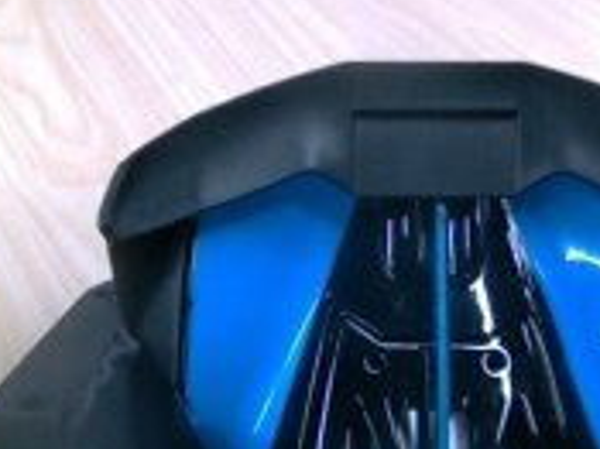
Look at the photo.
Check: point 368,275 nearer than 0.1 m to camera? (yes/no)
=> yes
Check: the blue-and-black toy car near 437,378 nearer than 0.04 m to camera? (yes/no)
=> no
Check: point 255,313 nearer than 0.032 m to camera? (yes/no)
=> no
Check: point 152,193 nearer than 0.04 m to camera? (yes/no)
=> no
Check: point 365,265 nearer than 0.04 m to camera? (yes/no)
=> no
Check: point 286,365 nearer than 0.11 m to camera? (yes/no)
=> yes
